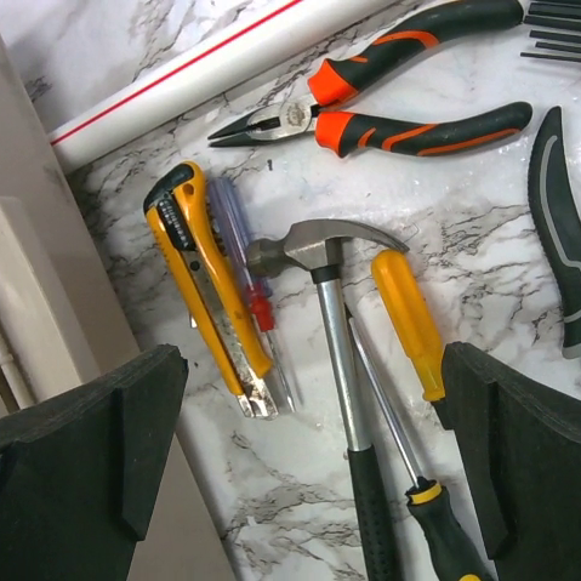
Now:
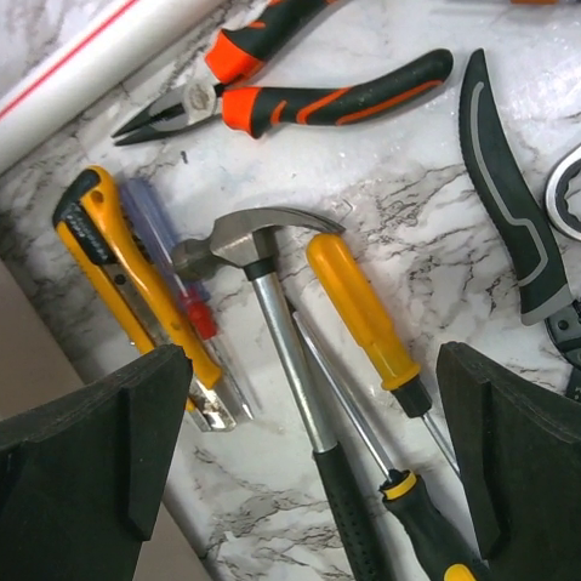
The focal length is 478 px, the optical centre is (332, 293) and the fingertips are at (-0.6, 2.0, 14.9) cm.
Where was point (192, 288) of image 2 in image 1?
[258, 283]
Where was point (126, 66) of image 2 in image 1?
[233, 78]
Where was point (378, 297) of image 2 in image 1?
[431, 315]
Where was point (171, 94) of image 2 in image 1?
[270, 108]
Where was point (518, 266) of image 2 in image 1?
[566, 303]
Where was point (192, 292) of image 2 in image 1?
[257, 287]
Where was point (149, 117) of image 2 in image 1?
[246, 125]
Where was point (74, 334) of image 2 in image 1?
[137, 311]
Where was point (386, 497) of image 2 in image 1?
[411, 502]
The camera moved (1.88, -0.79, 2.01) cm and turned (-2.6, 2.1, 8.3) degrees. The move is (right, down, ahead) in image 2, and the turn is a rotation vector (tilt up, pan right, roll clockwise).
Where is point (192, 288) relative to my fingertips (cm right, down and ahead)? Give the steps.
Same point in image 1: (258, 283)
Lens distortion: small
Corrected for the turn = (258, 283) rotated by (2.6, -2.1, -8.3) degrees = (238, 273)
Shift in x = 238 - 192 = 46 px
Pixels from centre = 238 - 332 = -94 px
Depth = (focal length * move right - pixels from centre * move ahead) / shift = (478 * 1.88 - (-94) * 2.01) / 46 = (898.64 - (-188.94)) / 46 = 1087.58 / 46 = 23.6 cm
Right of the camera = (x - centre x) * depth / focal length = (192 - 332) * 23.6 / 478 = -6.9 cm
Down from the camera = (y - centre y) * depth / focal length = (288 - 293) * 23.6 / 478 = -0.2 cm
From the fingertips = (right, down, depth) - fingertips = (-6.9, -0.2, 23.6) - (-0.6, 2.0, 14.9) = (-6.3, -2.2, 8.7) cm
Would closing now pinch that exact spot? no
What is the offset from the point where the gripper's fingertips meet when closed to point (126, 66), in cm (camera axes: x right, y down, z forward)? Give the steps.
Same point in image 1: (233, 78)
Lens distortion: small
Corrected for the turn = (233, 78) rotated by (2.6, -2.1, -8.3) degrees = (180, 68)
Shift in x = 180 - 126 = 54 px
Pixels from centre = 180 - 332 = -152 px
Depth = (focal length * move right - pixels from centre * move ahead) / shift = (478 * 1.88 - (-152) * 2.01) / 54 = (898.64 - (-305.52)) / 54 = 1204.16 / 54 = 22.3 cm
Right of the camera ≈ -9.7 cm
Down from the camera ≈ -10.7 cm
From the fingertips = (right, down, depth) - fingertips = (-9.7, -10.7, 22.3) - (-0.6, 2.0, 14.9) = (-9.1, -12.7, 7.4) cm
Would closing now pinch that exact spot? no
